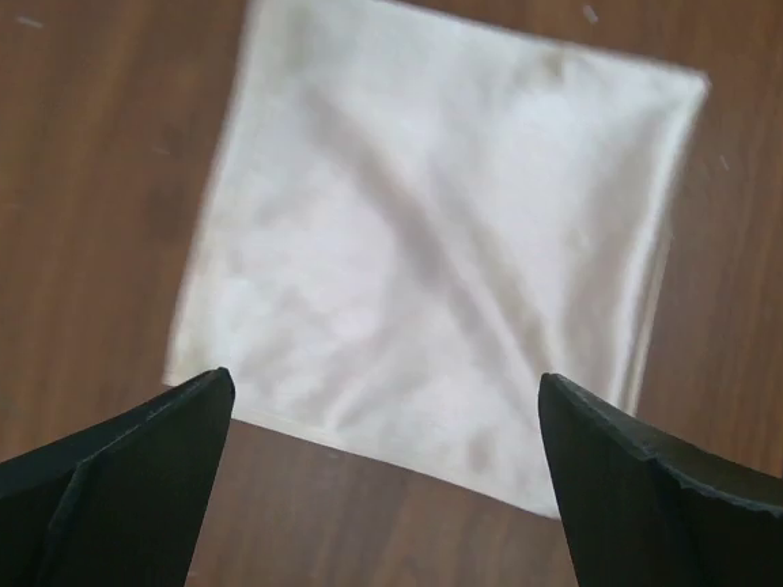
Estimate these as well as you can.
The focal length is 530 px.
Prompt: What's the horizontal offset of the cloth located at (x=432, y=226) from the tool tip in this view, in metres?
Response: right: 0.021 m

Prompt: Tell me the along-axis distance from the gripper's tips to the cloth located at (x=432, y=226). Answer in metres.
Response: 0.152 m

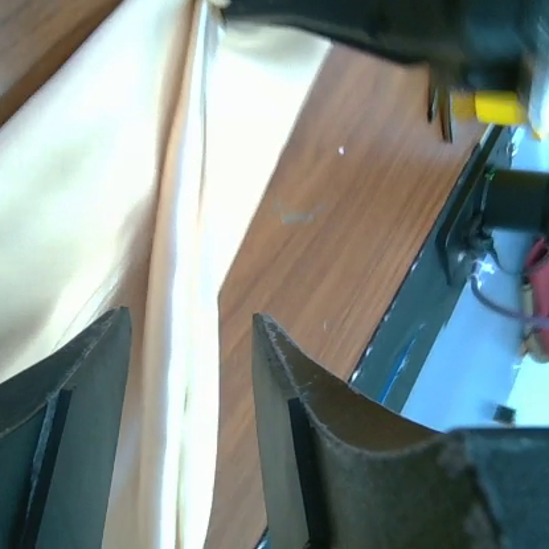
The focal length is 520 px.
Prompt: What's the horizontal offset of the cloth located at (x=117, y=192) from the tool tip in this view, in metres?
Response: left: 0.026 m

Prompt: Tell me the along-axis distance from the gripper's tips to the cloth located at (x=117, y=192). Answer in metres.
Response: 0.048 m

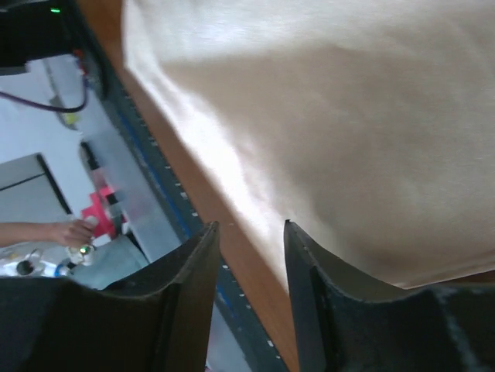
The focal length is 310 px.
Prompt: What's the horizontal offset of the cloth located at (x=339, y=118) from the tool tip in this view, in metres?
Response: right: 0.036 m

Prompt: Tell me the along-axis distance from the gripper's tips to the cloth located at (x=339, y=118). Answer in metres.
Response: 0.018 m

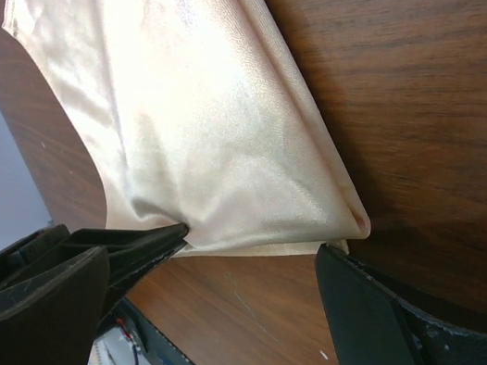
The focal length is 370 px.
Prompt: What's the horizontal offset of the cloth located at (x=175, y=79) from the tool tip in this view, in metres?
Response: left: 0.018 m

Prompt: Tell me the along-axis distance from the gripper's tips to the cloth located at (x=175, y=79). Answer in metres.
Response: 0.078 m

